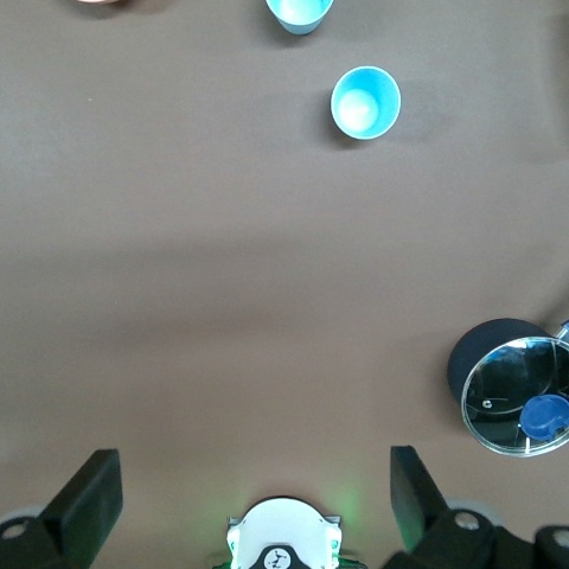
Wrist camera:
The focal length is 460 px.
How wide does the hand have to open to take the pale blue cup near 364,95 in cm? 8.2 centimeters
